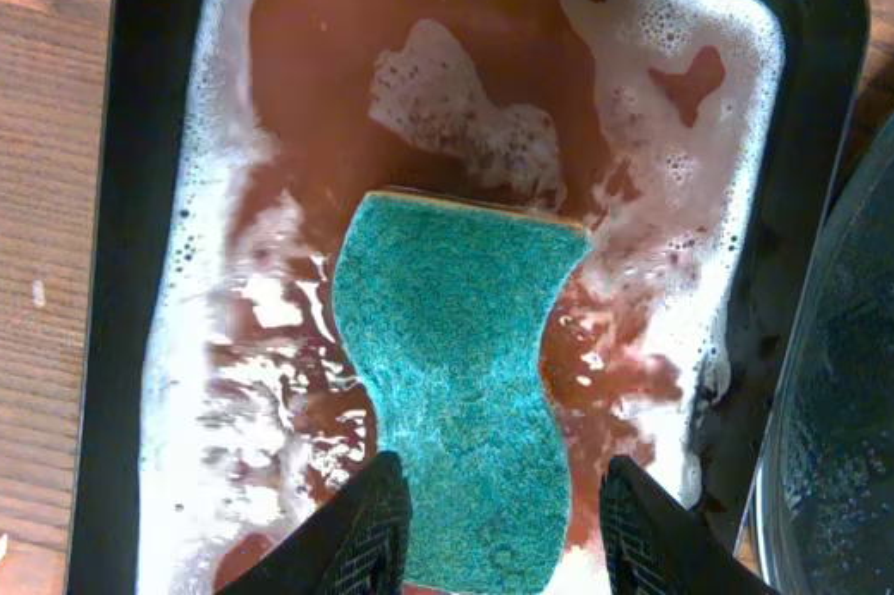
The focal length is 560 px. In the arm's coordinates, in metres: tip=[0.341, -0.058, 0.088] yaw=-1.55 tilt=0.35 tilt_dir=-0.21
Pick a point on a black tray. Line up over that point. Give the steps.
Black tray: pixel (815, 2)
Going straight down, the gripper lands at: (483, 376)
Offset right in the image ≈ 0.093 m
Offset up in the image ≈ 0.107 m
Image right, in the arm's axes = (cos(yaw), sin(yaw)) = (cos(-1.55), sin(-1.55)) = (0.021, -1.000)
Image up, in the arm's axes = (-sin(yaw), cos(yaw)) = (1.000, 0.021)
Move = offset right × image right + offset up × image up = 0.093 × (0.021, -1.000) + 0.107 × (1.000, 0.021) = (0.109, -0.091) m
Goal = tip + move = (0.341, -0.058) + (0.109, -0.091) = (0.450, -0.149) m
Distance to move = √(0.109² + (-0.091)²) = 0.142 m
Lined up before the move (within 0.02 m)? 0.142 ≥ 0.02, so no
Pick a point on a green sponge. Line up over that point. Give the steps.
Green sponge: pixel (453, 269)
Going straight down, the gripper lands at: (483, 376)
Offset right in the image ≈ -0.008 m
Offset up in the image ≈ 0.031 m
Image right, in the arm's axes = (cos(yaw), sin(yaw)) = (cos(-1.55), sin(-1.55)) = (0.021, -1.000)
Image up, in the arm's axes = (-sin(yaw), cos(yaw)) = (1.000, 0.021)
Move = offset right × image right + offset up × image up = -0.008 × (0.021, -1.000) + 0.031 × (1.000, 0.021) = (0.031, 0.009) m
Goal = tip + move = (0.341, -0.058) + (0.031, 0.009) = (0.372, -0.049) m
Distance to move = √(0.031² + 0.009²) = 0.032 m
Lined up before the move (within 0.02 m)? 0.032 ≥ 0.02, so no
